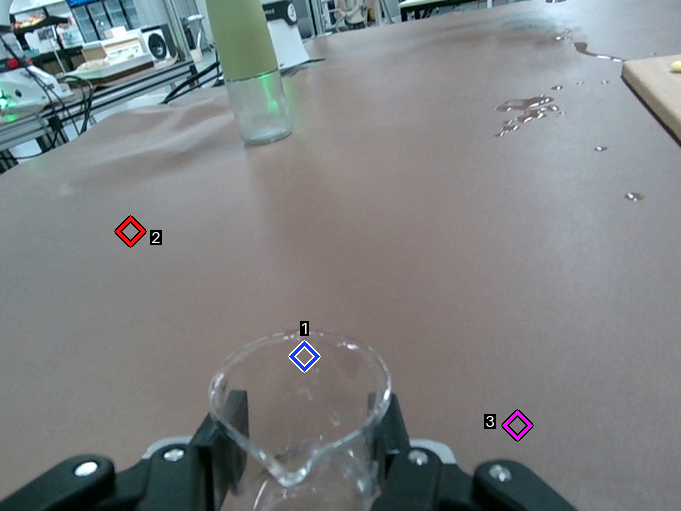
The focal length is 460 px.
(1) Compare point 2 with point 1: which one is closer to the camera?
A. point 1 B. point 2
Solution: A
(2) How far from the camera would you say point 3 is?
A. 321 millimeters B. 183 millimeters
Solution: B
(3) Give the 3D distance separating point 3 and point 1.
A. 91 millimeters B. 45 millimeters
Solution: A
